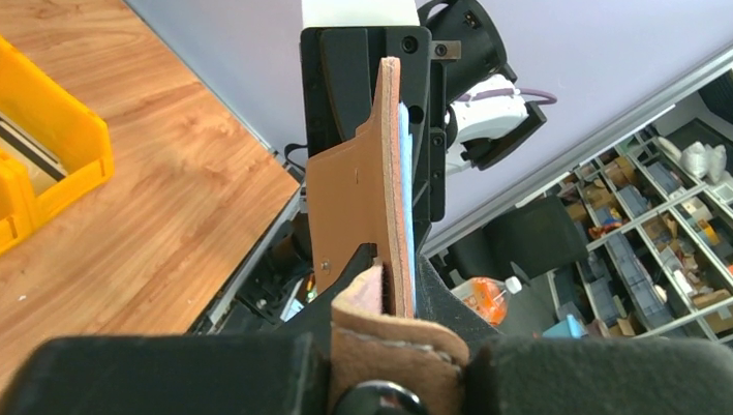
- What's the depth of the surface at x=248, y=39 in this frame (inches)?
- 33.4 in.
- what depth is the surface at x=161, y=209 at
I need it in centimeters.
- 60.0 cm.
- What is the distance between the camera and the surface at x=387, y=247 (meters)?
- 0.122 m.
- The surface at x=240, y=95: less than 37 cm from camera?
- No.
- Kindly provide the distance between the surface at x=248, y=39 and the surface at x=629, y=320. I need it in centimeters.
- 446.3 cm.
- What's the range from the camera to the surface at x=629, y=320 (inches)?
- 161.0 in.
